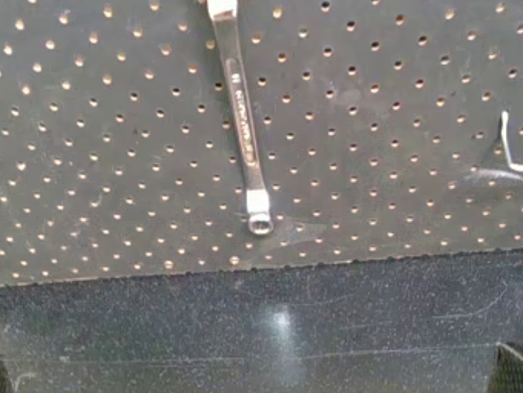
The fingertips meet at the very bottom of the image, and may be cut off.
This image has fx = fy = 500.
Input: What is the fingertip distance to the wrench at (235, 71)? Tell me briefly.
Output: About 0.215 meters from the wrench at (235, 71).
